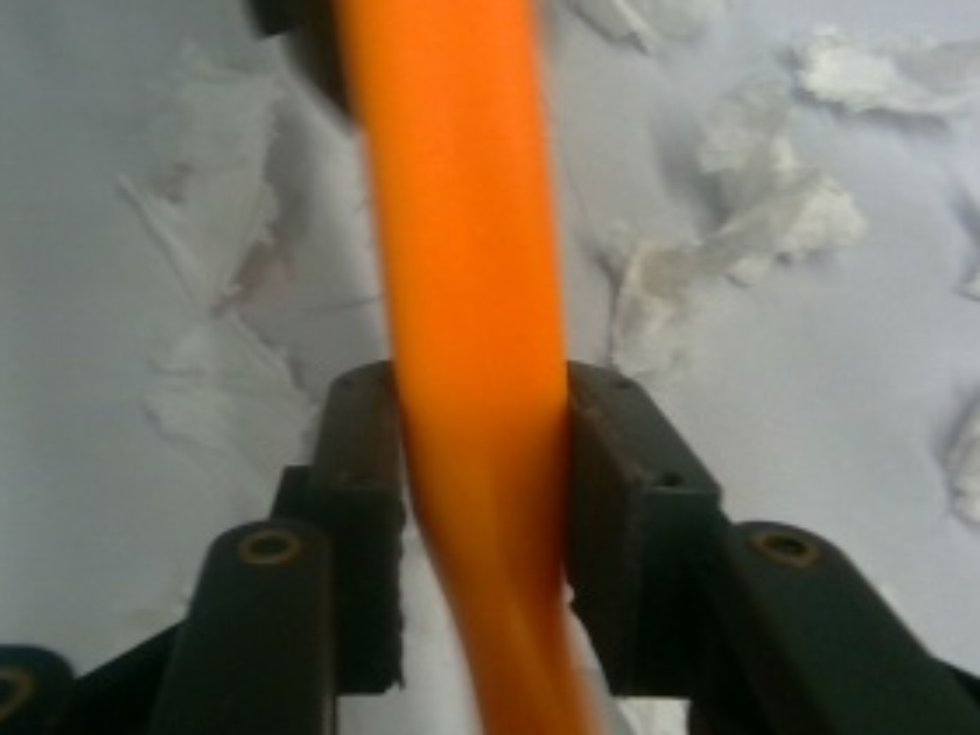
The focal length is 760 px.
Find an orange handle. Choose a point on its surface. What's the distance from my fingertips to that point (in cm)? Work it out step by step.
Where the fingertips would meet: pixel (471, 428), depth ≈ 11.2 cm
Orange handle: pixel (432, 19), depth ≈ 8.1 cm
Forward = object depth − fingertip depth = 8.1 − 11.2 = -3.1 cm
Right of the fingertips ≈ -0.7 cm
Down from the fingertips ≈ -4.5 cm
Total distance = √(forward² + right² + down²) = √((-3.1)² + (-0.7)² + (-4.5)²) = 5.5 cm
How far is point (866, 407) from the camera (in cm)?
20.6
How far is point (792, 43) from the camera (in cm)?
24.7
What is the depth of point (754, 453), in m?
0.200
